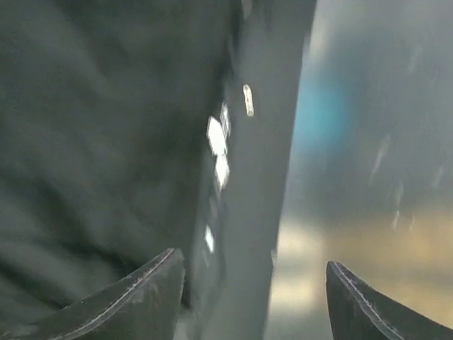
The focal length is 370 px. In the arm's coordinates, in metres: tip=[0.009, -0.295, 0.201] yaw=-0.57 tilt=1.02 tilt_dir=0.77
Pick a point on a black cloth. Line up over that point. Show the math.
Black cloth: pixel (91, 91)
Where the gripper would land: (188, 265)
Offset right in the picture ~ -0.075 m
Offset up in the picture ~ 0.117 m
Picture right, in the arm's axes = (cos(yaw), sin(yaw)) = (cos(-0.57), sin(-0.57)) = (0.842, -0.540)
Picture up, in the arm's axes = (-sin(yaw), cos(yaw)) = (0.540, 0.842)
Move = offset right * picture right + offset up * picture up = -0.075 * (0.842, -0.540) + 0.117 * (0.540, 0.842) = (0.000, 0.139) m
New position = tip + move = (0.009, -0.295) + (0.000, 0.139) = (0.009, -0.156) m
Distance to move = sqrt(0.000**2 + 0.139**2) = 0.139 m
Lined up before the move (within 0.02 m)? 0.139 >= 0.02, so no
